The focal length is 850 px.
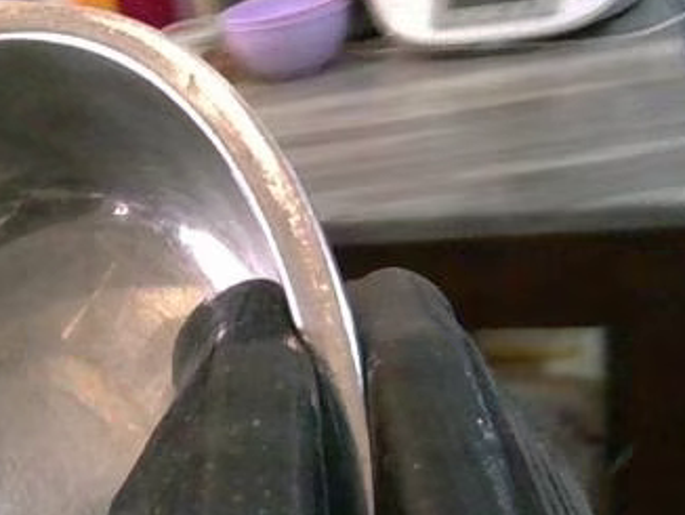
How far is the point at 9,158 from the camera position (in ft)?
0.499

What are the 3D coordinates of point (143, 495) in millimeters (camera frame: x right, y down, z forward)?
(-15, 18, 65)

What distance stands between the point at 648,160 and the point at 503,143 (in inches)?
4.07

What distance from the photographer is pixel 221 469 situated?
0.062 m

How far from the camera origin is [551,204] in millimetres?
477

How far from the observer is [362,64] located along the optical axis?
0.914 m

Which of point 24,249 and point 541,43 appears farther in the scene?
point 541,43

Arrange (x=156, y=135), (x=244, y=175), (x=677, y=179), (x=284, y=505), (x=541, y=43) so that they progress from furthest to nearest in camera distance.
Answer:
(x=541, y=43) > (x=677, y=179) > (x=156, y=135) > (x=244, y=175) > (x=284, y=505)

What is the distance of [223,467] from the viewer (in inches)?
2.46

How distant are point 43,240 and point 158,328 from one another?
0.036 meters

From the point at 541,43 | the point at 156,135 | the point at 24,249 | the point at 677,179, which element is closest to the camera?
the point at 156,135

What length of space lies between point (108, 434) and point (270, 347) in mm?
73

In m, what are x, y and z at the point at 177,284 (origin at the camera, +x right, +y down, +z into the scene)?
(-0.027, 0.005, 0.138)

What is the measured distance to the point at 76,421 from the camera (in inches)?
5.67

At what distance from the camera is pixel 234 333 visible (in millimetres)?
80

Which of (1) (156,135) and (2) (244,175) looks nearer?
(2) (244,175)

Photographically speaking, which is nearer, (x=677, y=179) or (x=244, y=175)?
(x=244, y=175)

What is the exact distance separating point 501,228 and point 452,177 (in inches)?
2.90

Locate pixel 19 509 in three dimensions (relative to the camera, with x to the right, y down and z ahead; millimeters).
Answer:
(-56, 44, 146)

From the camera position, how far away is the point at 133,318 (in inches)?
5.64

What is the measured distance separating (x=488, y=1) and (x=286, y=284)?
79.9cm

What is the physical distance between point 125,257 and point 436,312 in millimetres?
77

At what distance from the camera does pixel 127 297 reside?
0.145 m
